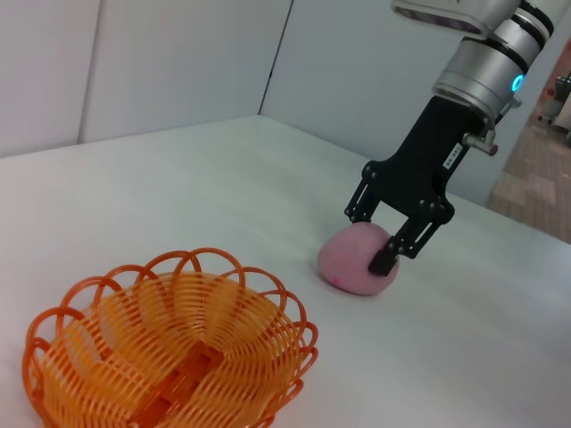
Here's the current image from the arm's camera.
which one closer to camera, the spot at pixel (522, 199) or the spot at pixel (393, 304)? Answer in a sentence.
Of the spot at pixel (522, 199) and the spot at pixel (393, 304), the shallower in depth is the spot at pixel (393, 304).
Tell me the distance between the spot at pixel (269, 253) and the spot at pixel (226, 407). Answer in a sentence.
The spot at pixel (269, 253) and the spot at pixel (226, 407) are 20.0 cm apart.
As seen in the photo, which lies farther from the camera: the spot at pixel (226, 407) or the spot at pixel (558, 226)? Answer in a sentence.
Measured from the camera, the farther of the spot at pixel (226, 407) and the spot at pixel (558, 226) is the spot at pixel (558, 226).
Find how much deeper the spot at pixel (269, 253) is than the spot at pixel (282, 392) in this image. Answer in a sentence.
With the spot at pixel (282, 392) set to zero depth, the spot at pixel (269, 253) sits at 19.9 cm.
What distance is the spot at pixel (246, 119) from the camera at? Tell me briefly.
The depth of the spot at pixel (246, 119) is 85.5 cm.
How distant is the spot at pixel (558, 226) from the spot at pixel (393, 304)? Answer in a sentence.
The 3D distance between the spot at pixel (393, 304) and the spot at pixel (558, 226) comes to 259.5 cm.
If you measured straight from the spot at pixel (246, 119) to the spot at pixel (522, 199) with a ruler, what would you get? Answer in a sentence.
The distance from the spot at pixel (246, 119) to the spot at pixel (522, 199) is 251.2 cm.
